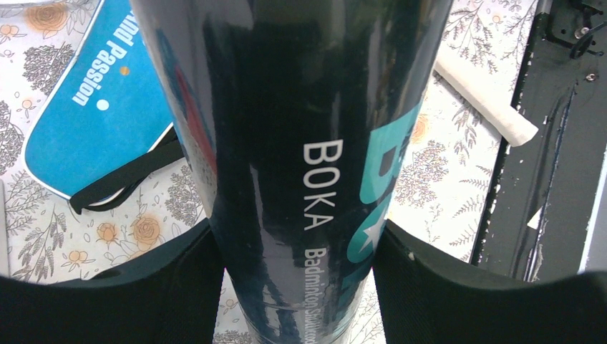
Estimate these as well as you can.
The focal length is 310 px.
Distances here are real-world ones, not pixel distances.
Going straight from pixel (x=319, y=307) to pixel (x=26, y=151) covers 32.7 cm.
In camera coordinates, pixel (x=35, y=65) has a depth of 31.7 cm.
Pixel (x=13, y=186) lies at a distance from pixel (x=507, y=112) of about 52.5 cm.
Pixel (x=507, y=112) is more remote from the camera than pixel (x=26, y=151) by 5.0 cm.
The distance from the camera to pixel (x=416, y=174) is 34.8 cm.
Pixel (x=13, y=186) has a depth from the camera of 30.8 cm.
The direct distance between pixel (x=35, y=65) and pixel (x=416, y=174) works out to 42.4 cm.
The image puts pixel (x=319, y=307) at a depth of 11.0 cm.
